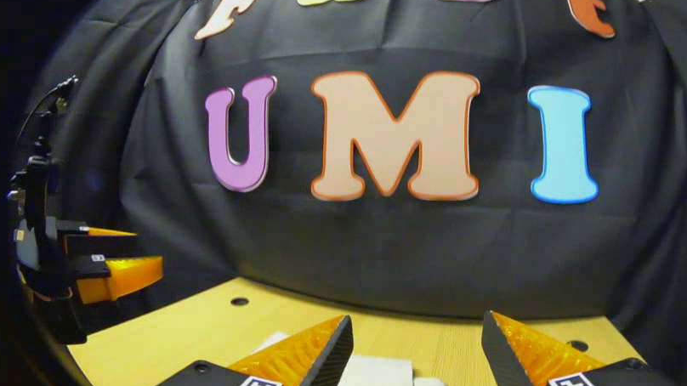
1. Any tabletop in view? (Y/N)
Y.
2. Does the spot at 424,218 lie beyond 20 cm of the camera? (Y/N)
Y.
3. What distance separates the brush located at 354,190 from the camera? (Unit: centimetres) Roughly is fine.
This image doesn't seem to have a brush in it.
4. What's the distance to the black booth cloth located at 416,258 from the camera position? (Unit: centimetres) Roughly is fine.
57 cm.
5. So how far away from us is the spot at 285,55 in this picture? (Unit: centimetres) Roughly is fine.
61 cm.
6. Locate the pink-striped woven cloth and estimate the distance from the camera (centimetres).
I can't tell, because I don't see any pink-striped woven cloth.
